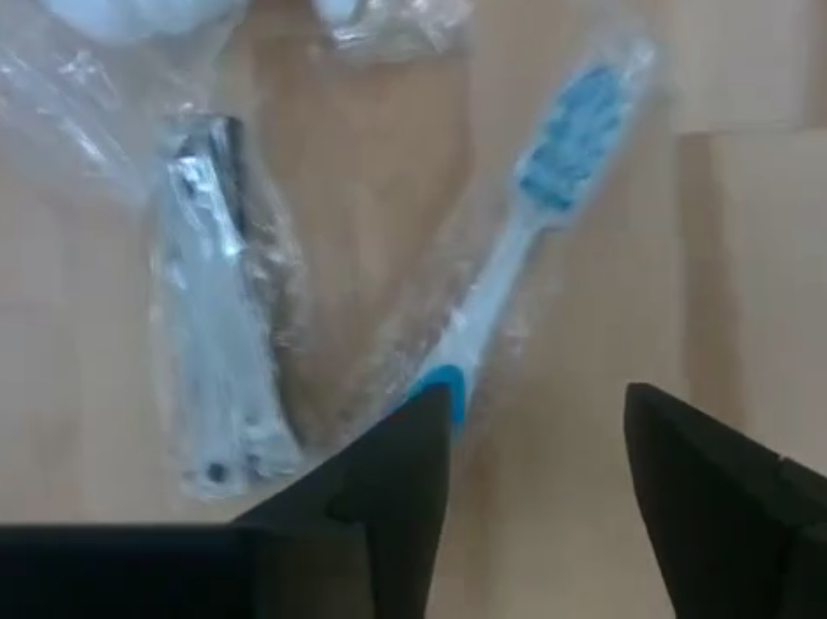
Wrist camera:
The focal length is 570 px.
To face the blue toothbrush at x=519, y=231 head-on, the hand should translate 1 centimetre left and 3 centimetres up.
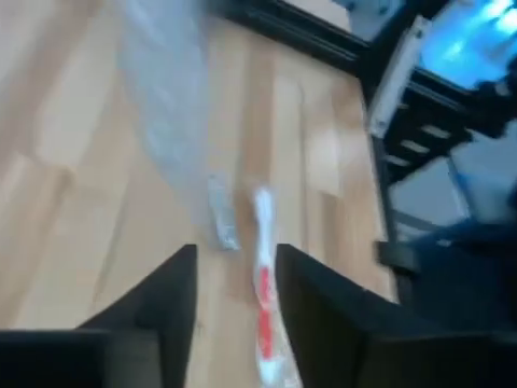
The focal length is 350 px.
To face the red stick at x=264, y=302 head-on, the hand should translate 3 centimetres right and 13 centimetres down.
